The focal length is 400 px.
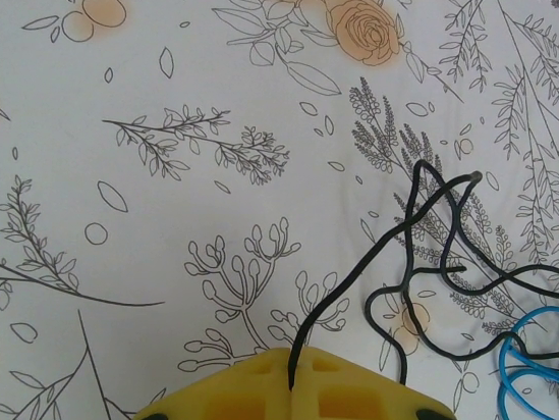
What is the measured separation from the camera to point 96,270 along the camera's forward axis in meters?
0.109

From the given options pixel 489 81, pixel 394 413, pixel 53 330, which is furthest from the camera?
pixel 489 81

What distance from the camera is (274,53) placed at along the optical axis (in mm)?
135

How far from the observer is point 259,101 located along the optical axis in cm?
13.1

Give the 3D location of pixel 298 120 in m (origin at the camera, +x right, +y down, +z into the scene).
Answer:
(0.006, -0.030, 0.133)

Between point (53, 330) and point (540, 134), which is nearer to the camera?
point (53, 330)

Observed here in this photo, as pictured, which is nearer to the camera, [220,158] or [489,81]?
[220,158]

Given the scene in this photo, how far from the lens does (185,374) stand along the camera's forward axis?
4.31 inches

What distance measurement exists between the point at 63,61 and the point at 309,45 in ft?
0.256

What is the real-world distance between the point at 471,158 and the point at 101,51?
132 millimetres

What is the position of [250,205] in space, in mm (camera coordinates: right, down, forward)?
(-9, -1, 123)

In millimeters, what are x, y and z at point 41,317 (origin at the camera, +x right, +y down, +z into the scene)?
(-63, 28, 103)

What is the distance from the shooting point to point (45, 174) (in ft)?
0.362

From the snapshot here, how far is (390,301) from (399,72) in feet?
0.272

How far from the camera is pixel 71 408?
101 millimetres

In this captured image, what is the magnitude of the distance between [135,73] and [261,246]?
6.5cm

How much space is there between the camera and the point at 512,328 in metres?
0.138

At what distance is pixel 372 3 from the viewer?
5.89 inches

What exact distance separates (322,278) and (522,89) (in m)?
0.117

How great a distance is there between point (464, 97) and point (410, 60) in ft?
0.084

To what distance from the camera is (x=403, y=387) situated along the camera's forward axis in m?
0.069

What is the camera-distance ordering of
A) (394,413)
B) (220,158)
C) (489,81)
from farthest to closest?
(489,81) → (220,158) → (394,413)

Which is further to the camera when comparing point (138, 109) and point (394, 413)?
point (138, 109)
